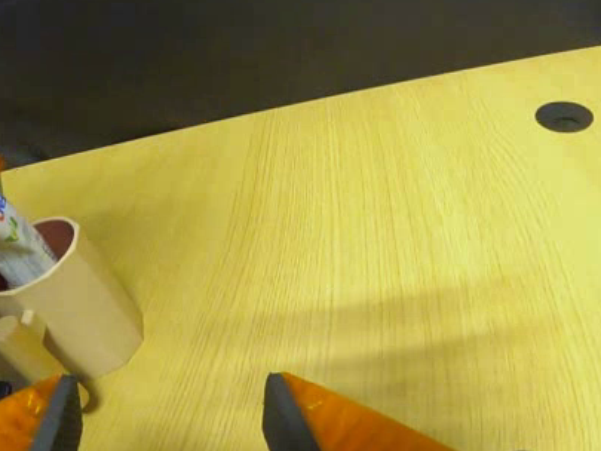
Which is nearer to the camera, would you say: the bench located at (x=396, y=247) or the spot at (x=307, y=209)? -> Between the bench located at (x=396, y=247) and the spot at (x=307, y=209), the one more in the foreground is the bench located at (x=396, y=247).
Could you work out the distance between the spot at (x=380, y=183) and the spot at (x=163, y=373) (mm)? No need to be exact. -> The spot at (x=163, y=373) lies at a distance from the spot at (x=380, y=183) of about 222 mm.
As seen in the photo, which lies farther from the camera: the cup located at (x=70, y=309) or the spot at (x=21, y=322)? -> Comparing how far the cup located at (x=70, y=309) and the spot at (x=21, y=322) are from the camera, the farther is the cup located at (x=70, y=309).
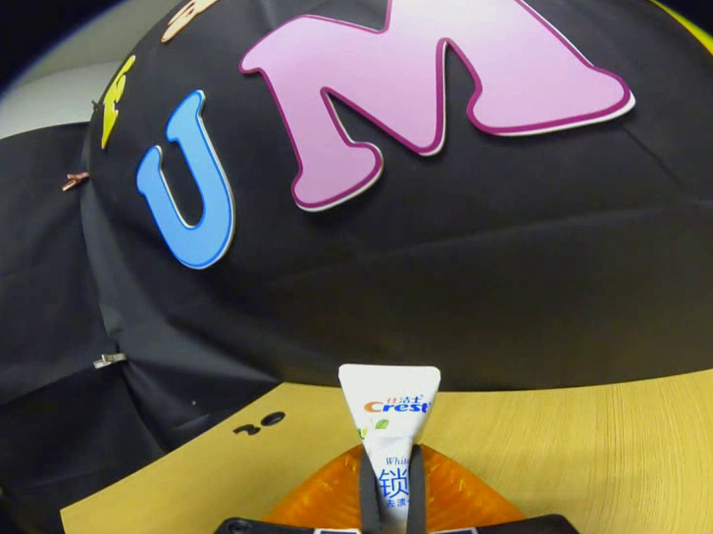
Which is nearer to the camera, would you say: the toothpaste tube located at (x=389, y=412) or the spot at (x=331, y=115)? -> Between the toothpaste tube located at (x=389, y=412) and the spot at (x=331, y=115), the one more in the foreground is the toothpaste tube located at (x=389, y=412).
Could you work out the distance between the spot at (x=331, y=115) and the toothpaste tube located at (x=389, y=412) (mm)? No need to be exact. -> The toothpaste tube located at (x=389, y=412) lies at a distance from the spot at (x=331, y=115) of about 308 mm.
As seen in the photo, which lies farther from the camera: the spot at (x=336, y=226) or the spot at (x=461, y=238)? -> Comparing how far the spot at (x=336, y=226) and the spot at (x=461, y=238) are from the camera, the farther is the spot at (x=336, y=226).
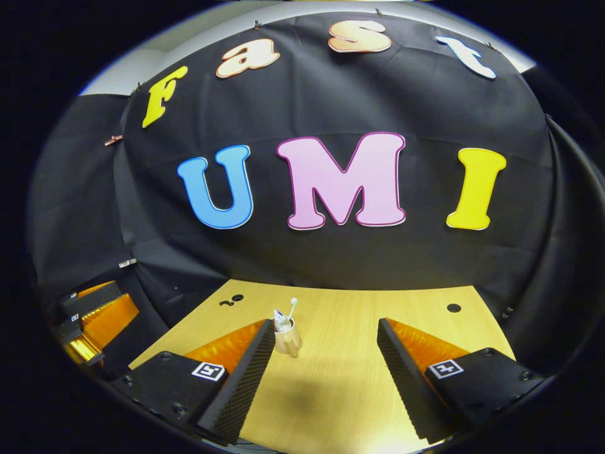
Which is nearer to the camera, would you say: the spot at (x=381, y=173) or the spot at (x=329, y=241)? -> Between the spot at (x=381, y=173) and the spot at (x=329, y=241), the one more in the foreground is the spot at (x=381, y=173).
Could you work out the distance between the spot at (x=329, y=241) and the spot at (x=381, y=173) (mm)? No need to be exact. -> The spot at (x=381, y=173) lies at a distance from the spot at (x=329, y=241) of about 290 mm.
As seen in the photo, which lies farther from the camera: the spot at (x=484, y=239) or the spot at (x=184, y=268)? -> Comparing how far the spot at (x=484, y=239) and the spot at (x=184, y=268) are from the camera, the farther is the spot at (x=184, y=268).
